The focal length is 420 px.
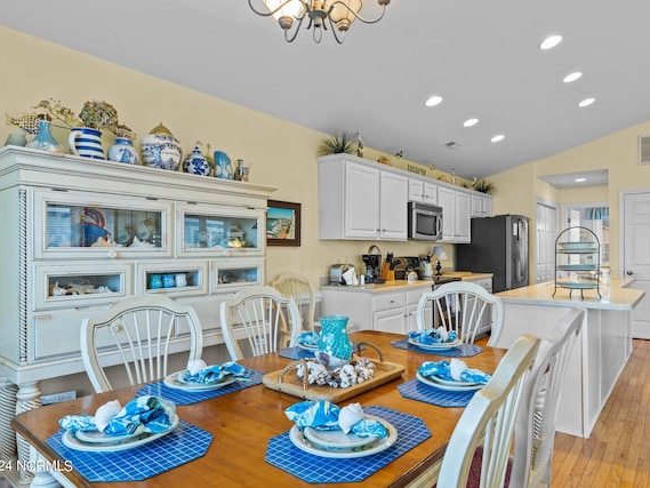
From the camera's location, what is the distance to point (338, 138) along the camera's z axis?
4201 millimetres

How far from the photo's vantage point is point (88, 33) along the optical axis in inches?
92.4

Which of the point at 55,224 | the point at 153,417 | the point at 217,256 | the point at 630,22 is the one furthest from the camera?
the point at 630,22

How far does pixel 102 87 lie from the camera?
2.55 m

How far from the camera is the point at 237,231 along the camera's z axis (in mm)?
2913

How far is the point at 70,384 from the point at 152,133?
1.47 metres

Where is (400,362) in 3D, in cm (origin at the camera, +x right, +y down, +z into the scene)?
(31, 49, 175)

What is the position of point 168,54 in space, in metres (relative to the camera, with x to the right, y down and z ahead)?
(-0.96, -1.16, 2.62)

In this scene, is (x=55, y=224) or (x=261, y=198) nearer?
(x=55, y=224)

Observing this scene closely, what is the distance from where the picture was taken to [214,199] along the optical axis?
2695 mm

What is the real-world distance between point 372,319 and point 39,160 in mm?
2750

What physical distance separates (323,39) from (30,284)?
2226mm

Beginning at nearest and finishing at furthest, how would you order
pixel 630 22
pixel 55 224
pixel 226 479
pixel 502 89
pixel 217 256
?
pixel 226 479, pixel 55 224, pixel 217 256, pixel 630 22, pixel 502 89

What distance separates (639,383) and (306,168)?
3730 millimetres

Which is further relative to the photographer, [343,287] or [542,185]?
[542,185]

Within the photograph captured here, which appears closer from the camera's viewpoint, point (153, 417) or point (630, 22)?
point (153, 417)

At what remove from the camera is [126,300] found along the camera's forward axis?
1712 mm

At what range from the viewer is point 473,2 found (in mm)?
2706

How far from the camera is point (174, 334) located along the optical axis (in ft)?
8.07

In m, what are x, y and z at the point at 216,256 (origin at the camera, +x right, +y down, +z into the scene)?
(-0.69, 0.08, 2.73)

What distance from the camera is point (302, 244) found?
3927 millimetres

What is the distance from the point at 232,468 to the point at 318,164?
3.40m

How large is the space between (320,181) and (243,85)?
126 centimetres
